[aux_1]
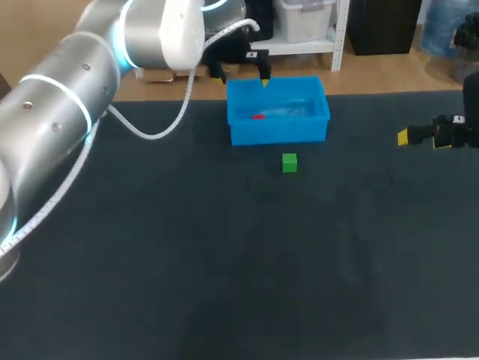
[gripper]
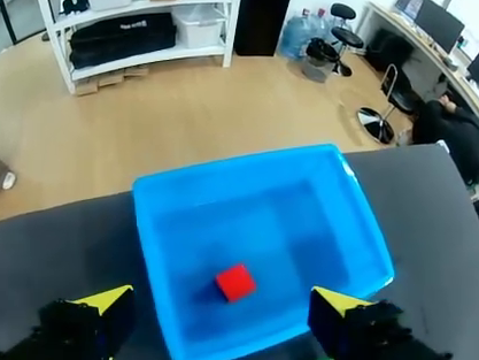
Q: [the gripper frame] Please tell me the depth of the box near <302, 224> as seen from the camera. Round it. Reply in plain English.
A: Along the camera's viewing axis, the box near <302, 224> is 28 cm out.
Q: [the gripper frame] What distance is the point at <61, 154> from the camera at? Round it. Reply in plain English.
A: The image puts the point at <61, 154> at a depth of 106 cm.
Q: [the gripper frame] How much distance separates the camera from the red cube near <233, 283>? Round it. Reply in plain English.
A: The red cube near <233, 283> is at a depth of 21 cm.
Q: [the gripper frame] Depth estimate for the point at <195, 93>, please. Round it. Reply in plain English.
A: Relative to the camera, the point at <195, 93> sits at a depth of 141 cm.
